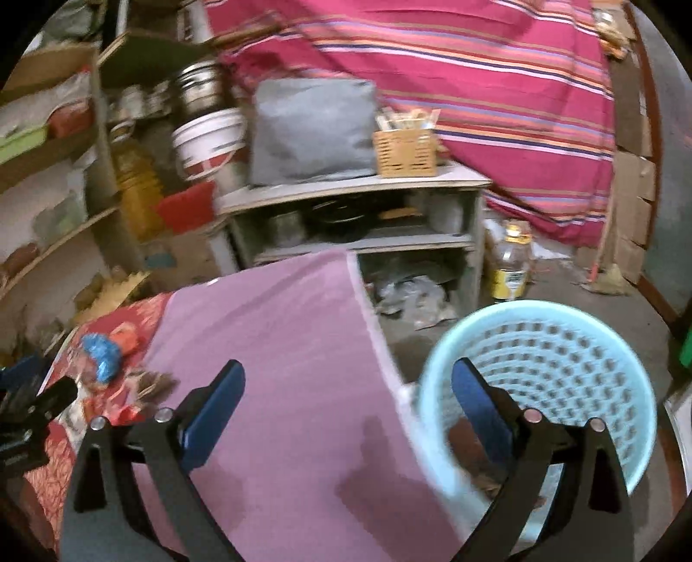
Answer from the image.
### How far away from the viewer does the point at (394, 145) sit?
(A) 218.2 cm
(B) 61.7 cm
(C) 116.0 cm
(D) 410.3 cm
B

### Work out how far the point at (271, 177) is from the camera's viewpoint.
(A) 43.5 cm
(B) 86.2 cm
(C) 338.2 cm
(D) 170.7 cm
B

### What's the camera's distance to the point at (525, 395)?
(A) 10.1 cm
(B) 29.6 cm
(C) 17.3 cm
B

